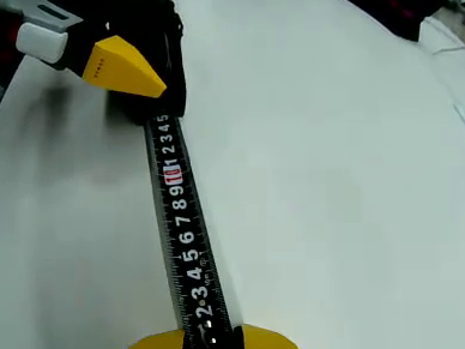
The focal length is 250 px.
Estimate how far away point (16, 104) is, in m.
0.200
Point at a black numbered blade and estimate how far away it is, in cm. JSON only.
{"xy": [194, 283], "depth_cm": 11.5}
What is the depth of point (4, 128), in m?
0.188
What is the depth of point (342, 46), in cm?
21.9
